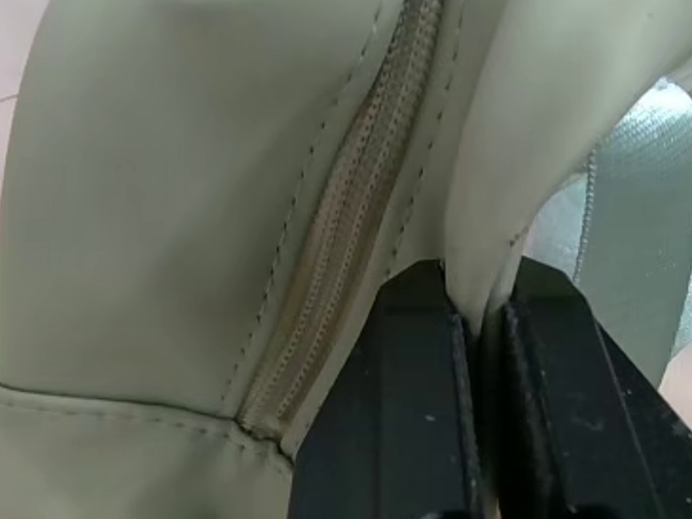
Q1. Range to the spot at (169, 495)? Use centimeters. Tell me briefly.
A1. I'd say 12.1 centimeters.

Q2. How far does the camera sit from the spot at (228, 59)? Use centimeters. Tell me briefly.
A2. Somewhere near 9.5 centimeters.

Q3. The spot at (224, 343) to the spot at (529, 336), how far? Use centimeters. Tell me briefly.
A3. About 5.4 centimeters, straight-line.

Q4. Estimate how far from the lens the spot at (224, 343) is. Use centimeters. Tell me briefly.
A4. 11.1 centimeters or so.

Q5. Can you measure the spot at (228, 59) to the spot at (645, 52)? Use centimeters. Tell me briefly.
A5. My estimate is 5.1 centimeters.

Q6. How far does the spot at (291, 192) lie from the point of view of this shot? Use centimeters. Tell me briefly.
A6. I'd estimate 10.3 centimeters.

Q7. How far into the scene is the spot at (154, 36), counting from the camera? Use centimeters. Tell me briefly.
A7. Somewhere near 9.5 centimeters.

